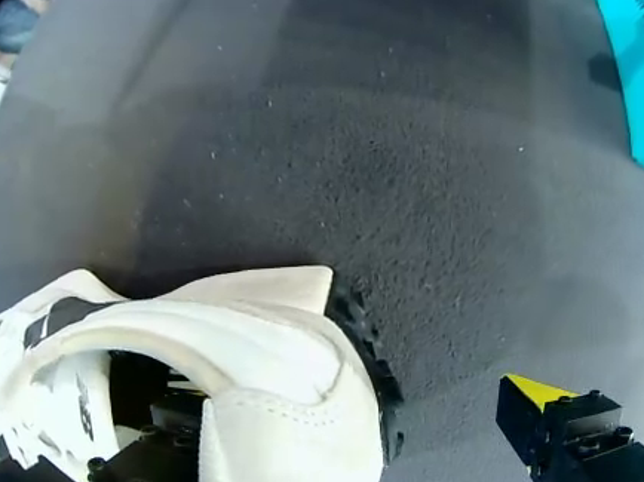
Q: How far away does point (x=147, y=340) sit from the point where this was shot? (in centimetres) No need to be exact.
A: 7 centimetres
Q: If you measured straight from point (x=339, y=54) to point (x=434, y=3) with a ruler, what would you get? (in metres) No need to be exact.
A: 0.07 metres
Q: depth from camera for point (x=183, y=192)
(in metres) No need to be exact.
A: 0.15 metres
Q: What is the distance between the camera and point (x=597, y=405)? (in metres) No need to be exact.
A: 0.05 metres
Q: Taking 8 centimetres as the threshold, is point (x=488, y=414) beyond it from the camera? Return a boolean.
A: True
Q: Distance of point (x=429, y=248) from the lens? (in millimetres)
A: 143 millimetres
